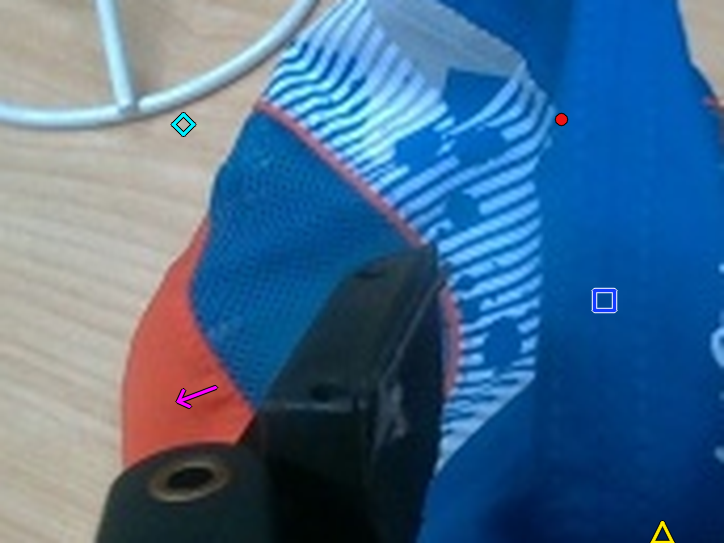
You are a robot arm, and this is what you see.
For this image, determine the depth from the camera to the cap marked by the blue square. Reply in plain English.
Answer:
Seen from the camera, the cap marked by the blue square lies at a depth of 11.3 cm.
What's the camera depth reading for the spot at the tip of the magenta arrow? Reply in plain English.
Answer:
As far as I can tell, the spot at the tip of the magenta arrow is 20.9 cm from the camera.
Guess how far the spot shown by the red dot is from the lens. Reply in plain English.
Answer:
Looking through the camera, the spot shown by the red dot is about 12.9 cm away.
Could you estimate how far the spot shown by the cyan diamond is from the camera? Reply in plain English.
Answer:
The spot shown by the cyan diamond appears at a camera distance of 29.5 cm.
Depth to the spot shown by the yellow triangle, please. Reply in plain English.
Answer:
The camera is separated from the spot shown by the yellow triangle by 10.6 cm.
